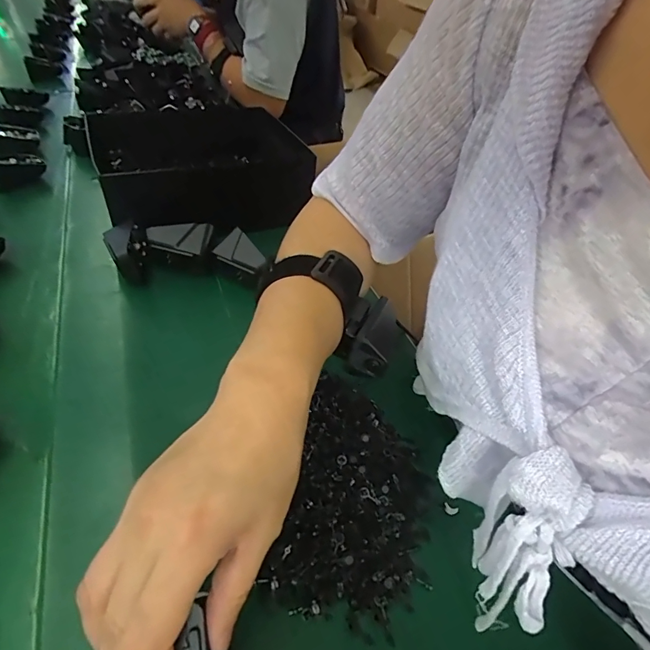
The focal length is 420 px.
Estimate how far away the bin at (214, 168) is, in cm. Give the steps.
Opposite edges: (91, 157), (316, 158)
True span ≈ 28.4 cm
Span in the image = √((316 − 91)² + (158 − 157)²) = 225 px
Distance from the camera = focal length × true span ÷ span in the image = 420 × 28.4 ÷ 225 = 53.0 cm
